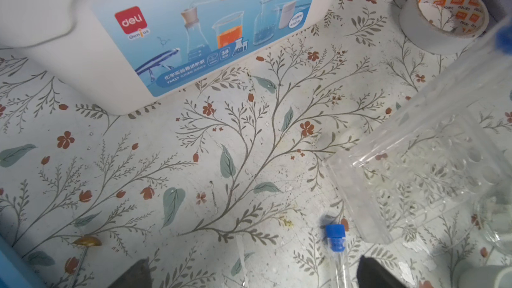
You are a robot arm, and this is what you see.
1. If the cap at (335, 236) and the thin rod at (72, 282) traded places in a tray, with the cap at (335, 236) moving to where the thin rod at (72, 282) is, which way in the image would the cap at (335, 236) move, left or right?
Left
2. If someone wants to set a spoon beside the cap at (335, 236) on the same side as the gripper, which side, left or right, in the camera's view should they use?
Left
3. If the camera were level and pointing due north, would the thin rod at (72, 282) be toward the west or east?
West
